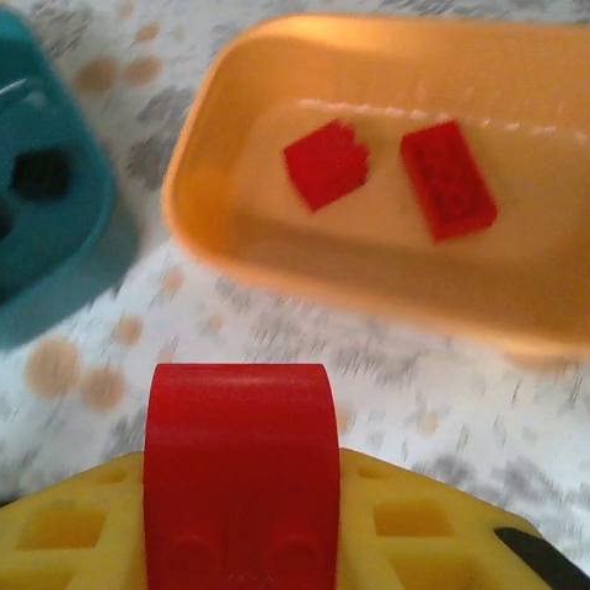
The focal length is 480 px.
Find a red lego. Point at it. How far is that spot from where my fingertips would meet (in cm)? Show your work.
Where the fingertips would meet: at (238, 477), depth ≈ 9.3 cm
Red lego: at (243, 467), depth ≈ 7.0 cm
Forward = object depth − fingertip depth = 7.0 − 9.3 = -2.3 cm
Right of the fingertips ≈ 0.1 cm
Down from the fingertips ≈ -1.0 cm
Distance = √(forward² + right² + down²) = √((-2.3)² + 0.1² + (-1.0)²) = 2.5 cm
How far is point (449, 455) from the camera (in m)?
0.25
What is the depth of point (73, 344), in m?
0.32
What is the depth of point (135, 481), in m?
0.08
